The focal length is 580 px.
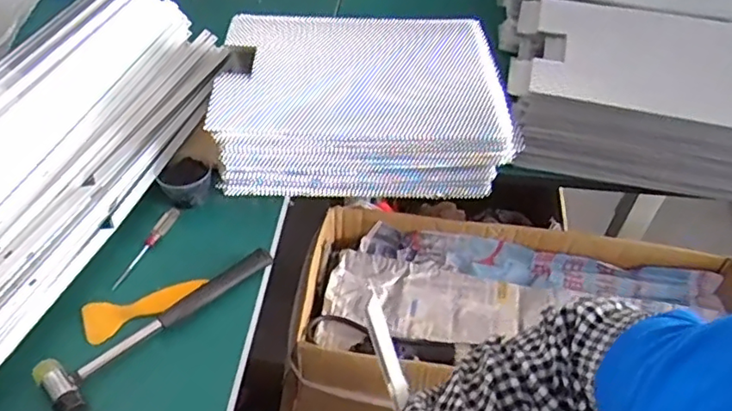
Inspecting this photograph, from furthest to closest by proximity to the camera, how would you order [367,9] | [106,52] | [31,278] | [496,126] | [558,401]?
1. [367,9]
2. [106,52]
3. [496,126]
4. [31,278]
5. [558,401]

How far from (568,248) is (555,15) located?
337 mm

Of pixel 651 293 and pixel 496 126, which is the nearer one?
pixel 496 126

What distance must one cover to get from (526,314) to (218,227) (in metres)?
0.43

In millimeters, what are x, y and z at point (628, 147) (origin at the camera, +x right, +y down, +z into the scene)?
(310, -69, 689)

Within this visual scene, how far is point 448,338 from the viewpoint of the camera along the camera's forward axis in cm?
77.7

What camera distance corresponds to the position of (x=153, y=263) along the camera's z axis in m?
0.66

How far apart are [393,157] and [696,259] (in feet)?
1.48

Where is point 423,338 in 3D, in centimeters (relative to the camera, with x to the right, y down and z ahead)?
(7.5, 17.5, 76.6)

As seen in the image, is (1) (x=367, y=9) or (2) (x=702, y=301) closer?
(2) (x=702, y=301)

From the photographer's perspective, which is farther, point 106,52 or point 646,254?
point 646,254

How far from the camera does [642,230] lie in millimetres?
1094

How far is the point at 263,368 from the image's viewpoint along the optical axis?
1.22 meters

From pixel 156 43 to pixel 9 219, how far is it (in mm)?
316

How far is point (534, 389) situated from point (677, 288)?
1.741ft

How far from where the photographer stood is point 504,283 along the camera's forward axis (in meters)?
0.83

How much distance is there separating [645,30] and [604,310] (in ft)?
1.79

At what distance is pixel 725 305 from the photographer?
0.81m

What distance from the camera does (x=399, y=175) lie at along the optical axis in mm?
701

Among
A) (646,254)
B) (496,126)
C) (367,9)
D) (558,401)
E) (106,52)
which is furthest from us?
(367,9)

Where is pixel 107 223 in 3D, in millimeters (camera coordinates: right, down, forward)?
(-279, 20, 630)

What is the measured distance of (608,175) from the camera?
727mm

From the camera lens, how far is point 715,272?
79.6 cm
